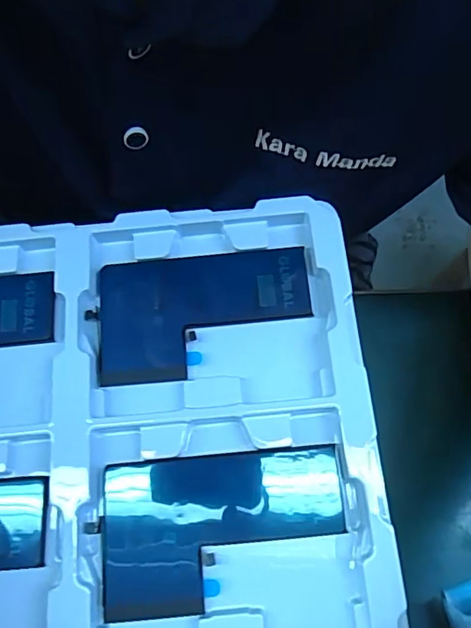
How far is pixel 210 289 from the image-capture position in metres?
0.262

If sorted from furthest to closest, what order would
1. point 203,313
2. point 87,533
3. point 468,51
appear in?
1. point 203,313
2. point 87,533
3. point 468,51

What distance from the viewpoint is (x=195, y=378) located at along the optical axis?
250mm

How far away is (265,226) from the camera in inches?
10.74

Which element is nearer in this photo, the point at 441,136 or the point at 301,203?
the point at 441,136

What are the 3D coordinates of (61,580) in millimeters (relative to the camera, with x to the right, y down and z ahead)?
(-75, 114, 217)

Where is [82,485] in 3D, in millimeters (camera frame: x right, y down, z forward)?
(-70, 78, 229)

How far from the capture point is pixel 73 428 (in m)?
0.236

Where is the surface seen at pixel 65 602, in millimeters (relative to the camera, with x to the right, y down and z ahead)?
(-72, 122, 213)

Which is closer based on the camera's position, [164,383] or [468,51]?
[468,51]

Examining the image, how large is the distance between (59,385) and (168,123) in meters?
0.135

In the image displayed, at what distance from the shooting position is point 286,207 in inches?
10.64

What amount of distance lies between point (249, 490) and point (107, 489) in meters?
0.065

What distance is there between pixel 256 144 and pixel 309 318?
0.303ft

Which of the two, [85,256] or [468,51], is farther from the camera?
[85,256]

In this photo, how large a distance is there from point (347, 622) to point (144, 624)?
0.088 meters

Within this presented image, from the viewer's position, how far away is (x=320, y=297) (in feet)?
0.871

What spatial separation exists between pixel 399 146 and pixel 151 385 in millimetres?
169

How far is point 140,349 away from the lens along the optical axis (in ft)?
0.839

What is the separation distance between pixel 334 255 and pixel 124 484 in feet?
0.498

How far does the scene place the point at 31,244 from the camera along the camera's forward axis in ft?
0.903

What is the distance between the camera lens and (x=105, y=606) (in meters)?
0.220

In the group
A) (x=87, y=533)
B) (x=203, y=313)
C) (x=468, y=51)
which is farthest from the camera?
(x=203, y=313)
